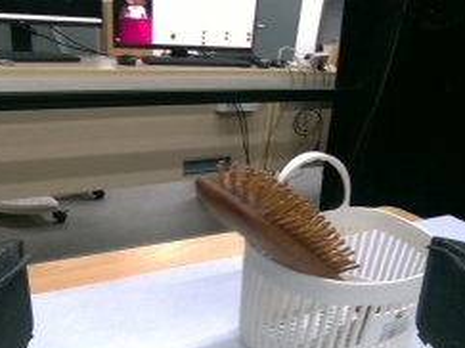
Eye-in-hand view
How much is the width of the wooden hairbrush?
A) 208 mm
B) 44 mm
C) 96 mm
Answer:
B
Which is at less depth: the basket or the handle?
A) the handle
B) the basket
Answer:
B
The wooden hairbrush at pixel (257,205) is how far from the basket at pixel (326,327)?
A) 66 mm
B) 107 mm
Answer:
B
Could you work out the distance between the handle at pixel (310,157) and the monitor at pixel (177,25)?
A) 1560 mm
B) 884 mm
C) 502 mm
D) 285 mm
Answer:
A
